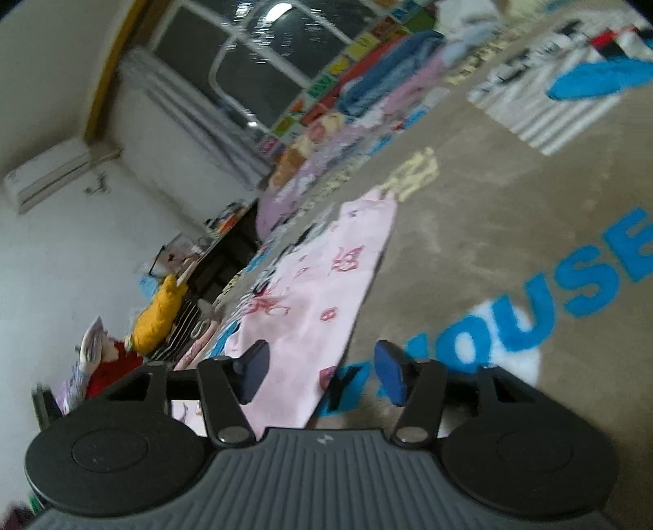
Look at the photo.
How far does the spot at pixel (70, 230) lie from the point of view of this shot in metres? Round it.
About 1.6 m.
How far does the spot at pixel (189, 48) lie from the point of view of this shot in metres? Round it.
About 1.5 m.
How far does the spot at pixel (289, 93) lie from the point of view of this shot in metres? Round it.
About 1.6 m.
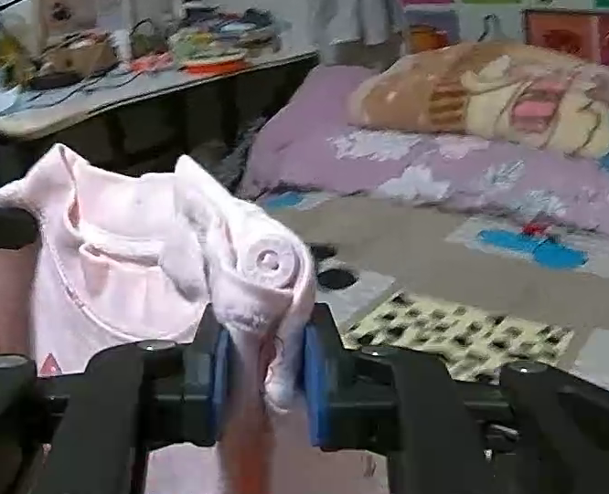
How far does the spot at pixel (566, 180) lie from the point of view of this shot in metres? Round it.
About 1.1 m.
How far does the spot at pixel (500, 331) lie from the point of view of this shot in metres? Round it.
About 0.8 m.
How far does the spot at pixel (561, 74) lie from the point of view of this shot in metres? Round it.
About 1.2 m.
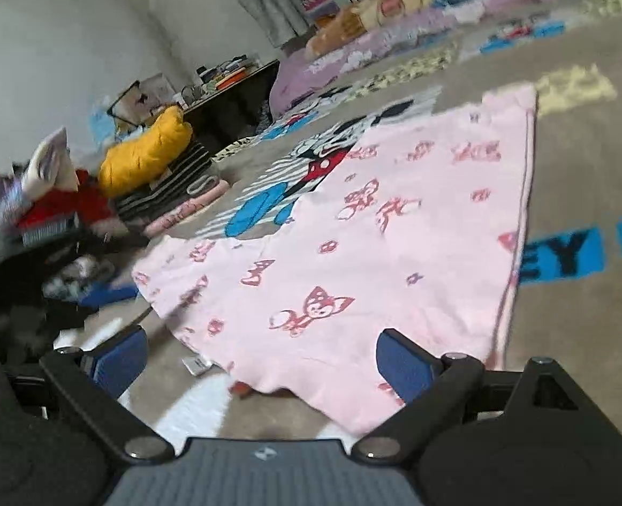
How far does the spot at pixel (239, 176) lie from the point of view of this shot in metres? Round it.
About 0.8 m.
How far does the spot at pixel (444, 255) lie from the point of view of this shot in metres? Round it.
About 0.2 m.
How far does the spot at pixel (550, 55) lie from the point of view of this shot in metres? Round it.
About 0.4 m.
